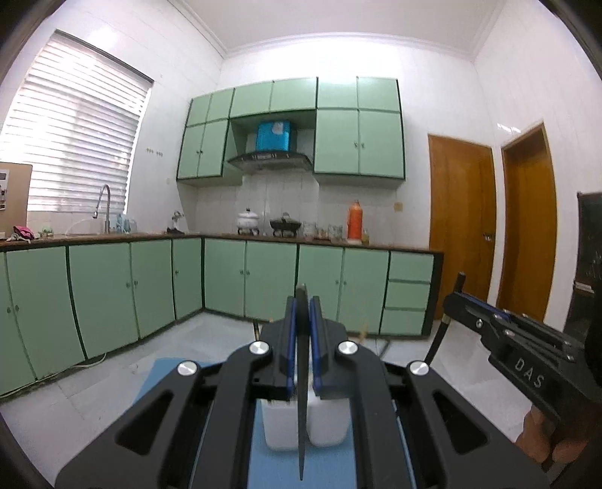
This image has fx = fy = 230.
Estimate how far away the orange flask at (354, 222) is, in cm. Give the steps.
Real size ≈ 31.4 cm
Opposite edges: (354, 240), (355, 201)
Size in pixels = √((355 - 354)² + (240 - 201)²) = 39 px
Distance = focal length · real size / size in pixels = 230 · 31.4 / 39 = 185.2 cm
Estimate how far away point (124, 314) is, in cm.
114.2
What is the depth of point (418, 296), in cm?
166.5
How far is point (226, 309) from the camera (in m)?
2.063
